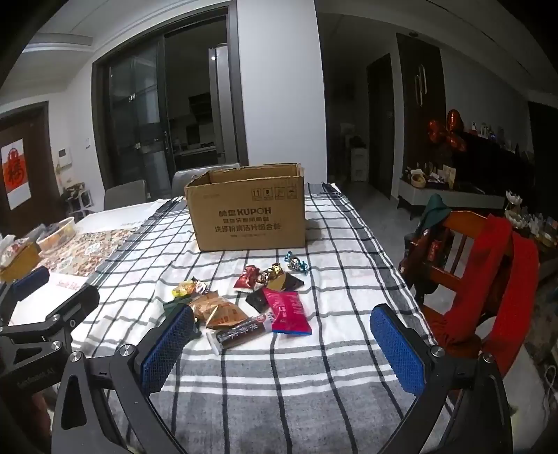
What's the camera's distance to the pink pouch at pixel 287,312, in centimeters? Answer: Roughly 25.9 cm.
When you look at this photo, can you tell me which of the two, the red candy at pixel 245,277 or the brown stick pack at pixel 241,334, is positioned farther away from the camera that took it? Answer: The red candy.
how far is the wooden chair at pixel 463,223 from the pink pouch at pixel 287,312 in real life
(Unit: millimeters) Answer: Roughly 502 mm.
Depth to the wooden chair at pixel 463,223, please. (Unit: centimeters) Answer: Roughly 40.7 cm.
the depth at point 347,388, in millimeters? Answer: Roughly 186 mm.
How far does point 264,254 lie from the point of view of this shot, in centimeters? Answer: Roughly 43.4 cm.
